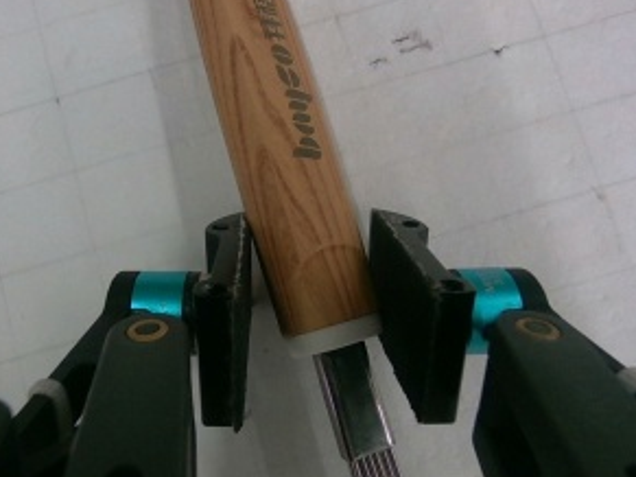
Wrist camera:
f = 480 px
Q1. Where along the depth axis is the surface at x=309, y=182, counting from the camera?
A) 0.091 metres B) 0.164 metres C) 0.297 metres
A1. A

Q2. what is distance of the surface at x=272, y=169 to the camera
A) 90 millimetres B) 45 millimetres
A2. A

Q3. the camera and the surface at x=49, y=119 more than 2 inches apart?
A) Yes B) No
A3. A

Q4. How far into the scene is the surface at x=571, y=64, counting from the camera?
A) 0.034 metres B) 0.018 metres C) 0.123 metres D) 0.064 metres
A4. C

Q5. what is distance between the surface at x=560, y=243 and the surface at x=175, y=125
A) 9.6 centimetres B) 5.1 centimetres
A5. A

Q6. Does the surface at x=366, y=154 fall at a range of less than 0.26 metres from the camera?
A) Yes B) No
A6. A

